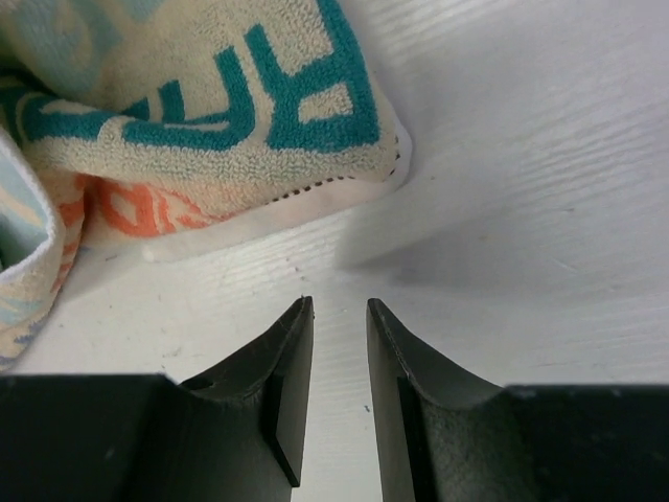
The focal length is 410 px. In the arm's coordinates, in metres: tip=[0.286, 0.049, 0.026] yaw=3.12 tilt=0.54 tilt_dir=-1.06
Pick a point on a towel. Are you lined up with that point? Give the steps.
Towel: pixel (138, 151)
Where the gripper would land: (352, 284)
Gap right in the image ≈ -0.056 m
Gap up in the image ≈ 0.056 m
Image right, in the arm's axes = (cos(yaw), sin(yaw)) = (cos(3.12), sin(3.12)) = (-1.000, 0.022)
Image up, in the arm's axes = (-sin(yaw), cos(yaw)) = (-0.022, -1.000)
Move = gap right × image right + gap up × image up = -0.056 × (-1.000, 0.022) + 0.056 × (-0.022, -1.000) = (0.055, -0.057) m
Target = tip + move = (0.286, 0.049) + (0.055, -0.057) = (0.341, -0.008) m
Distance to move = √(0.055² + (-0.057)²) = 0.079 m
Lined up (within 0.02 m)? 0.079 ≥ 0.02, so no
